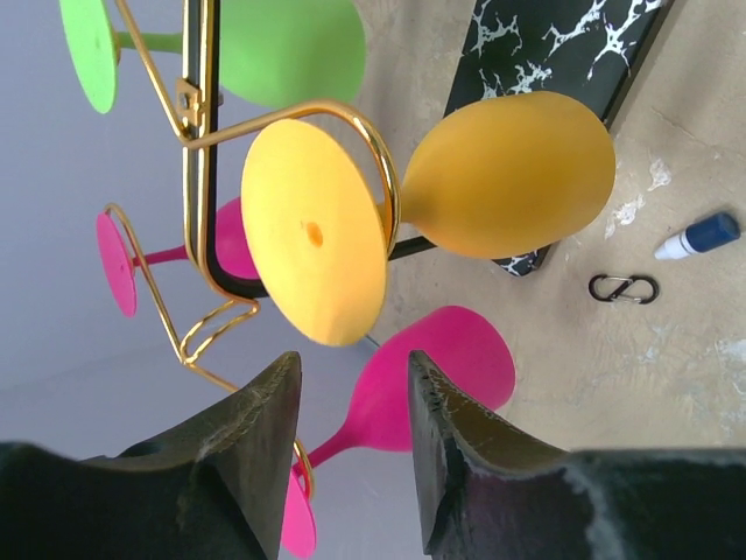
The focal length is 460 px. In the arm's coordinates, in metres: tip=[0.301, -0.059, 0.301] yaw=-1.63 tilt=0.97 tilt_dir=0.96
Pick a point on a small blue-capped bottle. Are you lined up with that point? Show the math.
Small blue-capped bottle: at (716, 230)
Where the gripper would land if it went straight down: (678, 225)
Offset right in the picture ≈ 0.027 m
Offset up in the picture ≈ 0.006 m
Picture right, in the arm's axes = (cos(yaw), sin(yaw)) = (cos(-1.63), sin(-1.63)) = (-0.059, -0.998)
Picture up, in the arm's axes = (-sin(yaw), cos(yaw)) = (0.998, -0.059)
Move = offset right × picture right + offset up × picture up = 0.027 × (-0.059, -0.998) + 0.006 × (0.998, -0.059) = (0.004, -0.027) m
Target = tip + move = (0.301, -0.059) + (0.004, -0.027) = (0.305, -0.086) m
Distance to move = √(0.004² + (-0.027)²) = 0.027 m
Lined up (within 0.02 m)? 0.027 ≥ 0.02, so no
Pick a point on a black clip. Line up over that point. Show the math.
Black clip: at (618, 294)
Where the gripper would land if it went straight down: (678, 225)
Offset right in the picture ≈ -0.028 m
Offset up in the picture ≈ -0.061 m
Picture right, in the arm's axes = (cos(yaw), sin(yaw)) = (cos(-1.63), sin(-1.63)) = (-0.059, -0.998)
Picture up, in the arm's axes = (-sin(yaw), cos(yaw)) = (0.998, -0.059)
Move = offset right × picture right + offset up × picture up = -0.028 × (-0.059, -0.998) + (-0.061) × (0.998, -0.059) = (-0.059, 0.032) m
Target = tip + move = (0.301, -0.059) + (-0.059, 0.032) = (0.242, -0.027) m
Distance to move = √((-0.059)² + 0.032²) = 0.067 m
Lined up before moving (within 0.02 m)? 0.067 ≥ 0.02, so no
